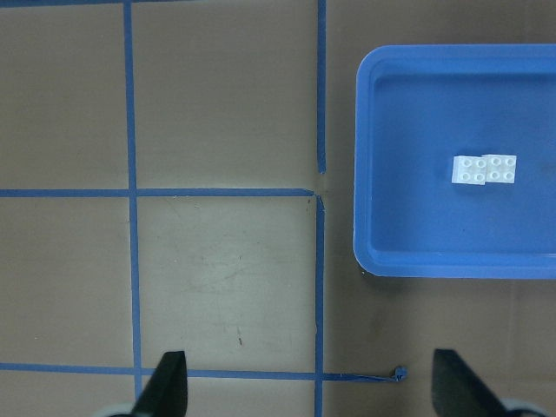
Q1. Fingertips: closer than 70 centimeters to the white block at column 470, row 168?
A1. yes

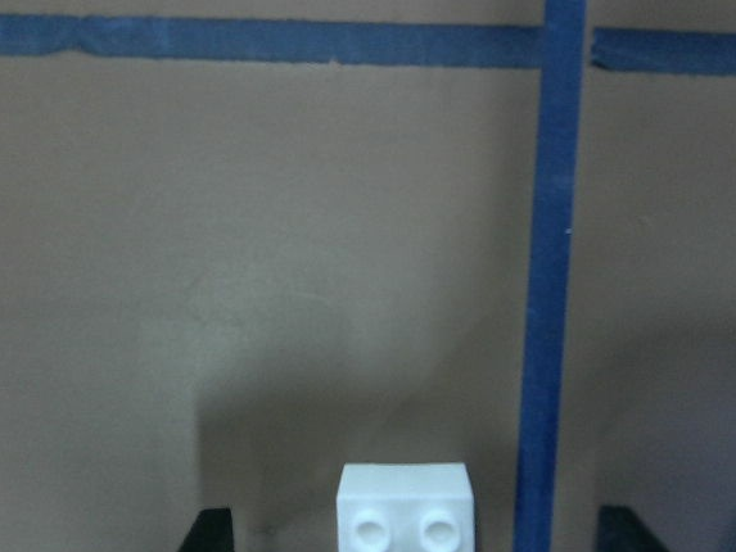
Q2. Fingertips: closer than 3 centimeters to the white block?
A2. yes

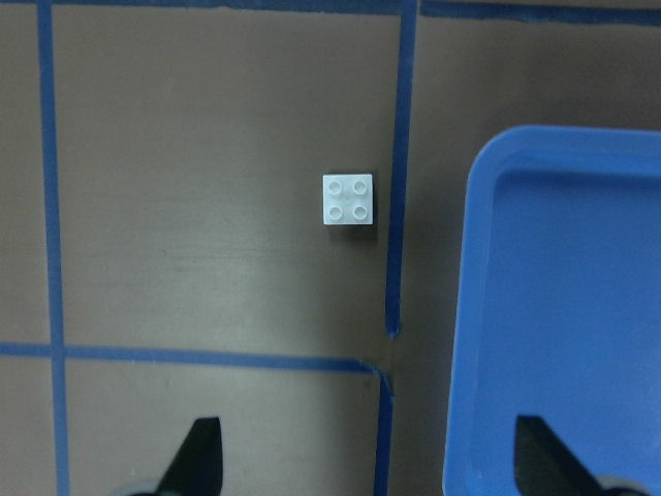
Q3. Fingertips: closer than 30 centimeters to the blue tray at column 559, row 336?
A3. yes

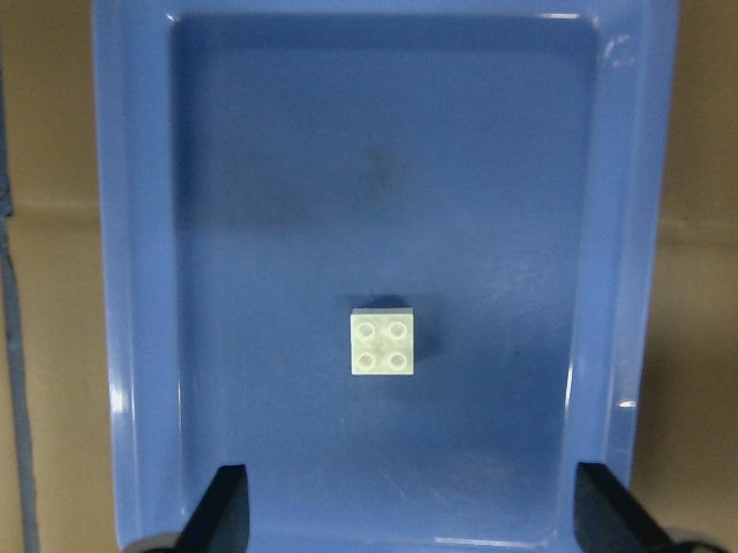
Q4. Fingertips: closer than 37 centimeters to the blue tray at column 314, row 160?
A4. yes

